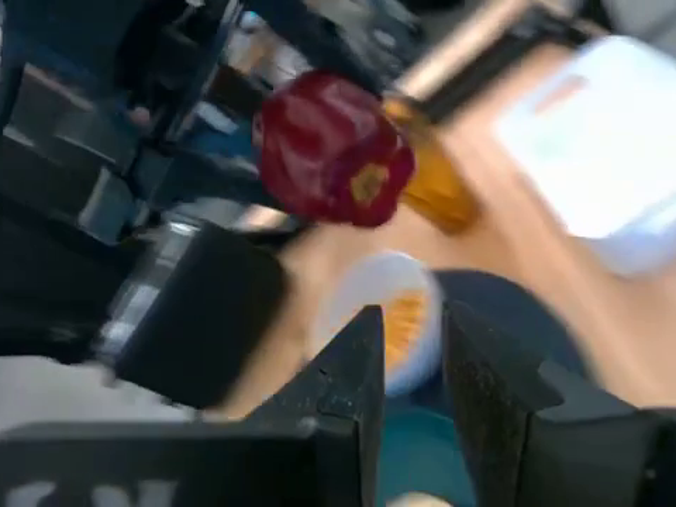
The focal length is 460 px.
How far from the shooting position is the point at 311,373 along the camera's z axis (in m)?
0.071

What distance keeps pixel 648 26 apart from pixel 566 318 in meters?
1.648

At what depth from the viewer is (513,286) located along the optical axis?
439mm

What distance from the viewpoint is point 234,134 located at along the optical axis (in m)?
0.224

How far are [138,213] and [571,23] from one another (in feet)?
1.865

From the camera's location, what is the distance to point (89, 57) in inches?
7.44

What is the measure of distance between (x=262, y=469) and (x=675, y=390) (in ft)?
1.224

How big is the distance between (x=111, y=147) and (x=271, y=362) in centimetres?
48.3

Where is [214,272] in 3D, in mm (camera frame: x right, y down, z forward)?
(-167, 26, 635)

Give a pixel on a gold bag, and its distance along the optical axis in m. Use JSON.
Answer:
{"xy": [434, 178], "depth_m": 0.466}

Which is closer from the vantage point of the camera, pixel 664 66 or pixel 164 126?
pixel 164 126

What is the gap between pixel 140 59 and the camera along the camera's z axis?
0.648 ft

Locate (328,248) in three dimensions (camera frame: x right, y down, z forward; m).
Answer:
(-0.013, -0.008, 0.710)

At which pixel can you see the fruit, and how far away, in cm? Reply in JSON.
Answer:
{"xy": [331, 149], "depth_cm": 18.7}

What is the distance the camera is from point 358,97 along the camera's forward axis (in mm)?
193

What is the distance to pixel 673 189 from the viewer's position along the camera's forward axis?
30.1 cm

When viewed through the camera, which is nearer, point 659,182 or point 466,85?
point 659,182

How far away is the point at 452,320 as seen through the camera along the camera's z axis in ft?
0.305

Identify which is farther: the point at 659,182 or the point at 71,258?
the point at 71,258
